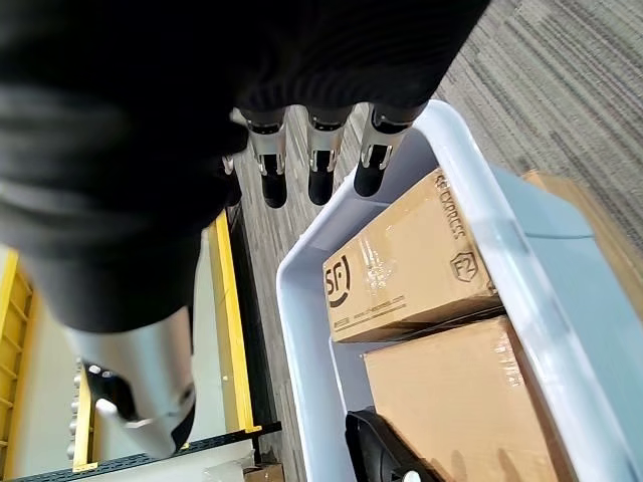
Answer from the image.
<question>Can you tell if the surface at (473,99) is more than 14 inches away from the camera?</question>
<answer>yep</answer>
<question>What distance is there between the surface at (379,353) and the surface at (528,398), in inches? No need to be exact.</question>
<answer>Roughly 7 inches in a straight line.</answer>
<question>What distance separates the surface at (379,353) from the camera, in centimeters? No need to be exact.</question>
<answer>The depth is 38 centimeters.</answer>
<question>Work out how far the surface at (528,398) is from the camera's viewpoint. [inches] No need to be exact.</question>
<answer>9 inches or so.</answer>
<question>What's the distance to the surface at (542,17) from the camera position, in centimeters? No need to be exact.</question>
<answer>The depth is 50 centimeters.</answer>
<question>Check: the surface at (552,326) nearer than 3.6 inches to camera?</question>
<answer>nope</answer>
